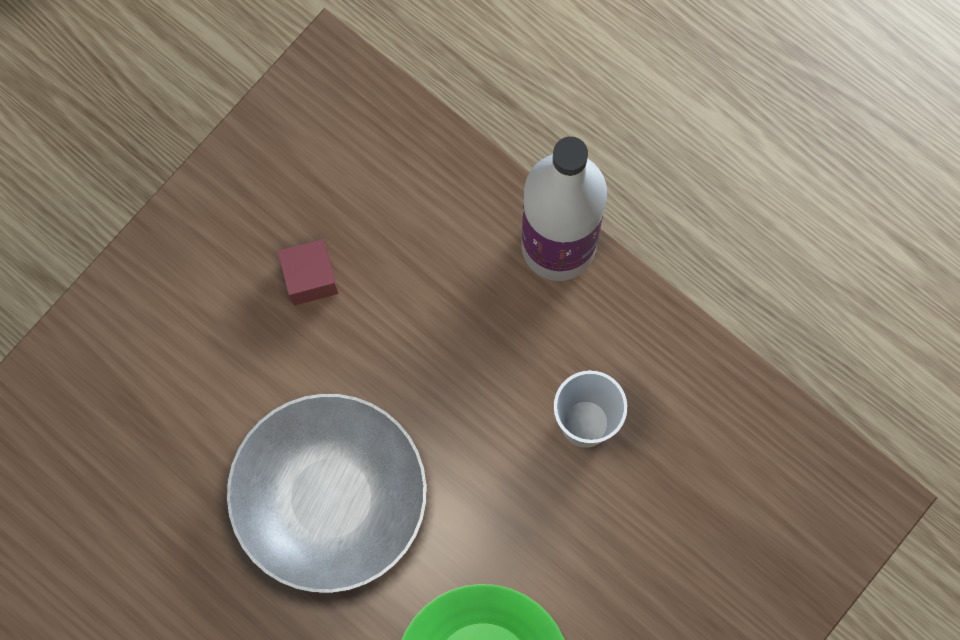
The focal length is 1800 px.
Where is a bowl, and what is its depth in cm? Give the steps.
Location: (326, 493)
Edge pixels: (227, 493), (425, 493)
Size in pixels = 425 - 227 = 198 px
Real size ≈ 19.1 cm
Depth = focal length · real size / size in pixels = 1800 · 19.1 / 198 = 173.6 cm
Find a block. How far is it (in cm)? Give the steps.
Location: (308, 272)
Edge pixels: (301, 245), (315, 299)
Size in pixels = √((315 - 301)² + (299 - 245)²) = 56 px
Real size ≈ 5.7 cm
Depth = focal length · real size / size in pixels = 1800 · 5.7 / 56 = 183.2 cm
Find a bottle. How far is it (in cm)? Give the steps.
Location: (563, 212)
Edge pixels: (523, 201), (602, 215)
Size in pixels = √((602 - 523)² + (215 - 201)²) = 80 px
Real size ≈ 7.3 cm
Depth = focal length · real size / size in pixels = 1800 · 7.3 / 80 = 164.2 cm
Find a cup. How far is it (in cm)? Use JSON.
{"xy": [590, 408], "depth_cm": 179.0}
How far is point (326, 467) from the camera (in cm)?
177.9
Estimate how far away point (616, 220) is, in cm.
258.1
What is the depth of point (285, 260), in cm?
178.2
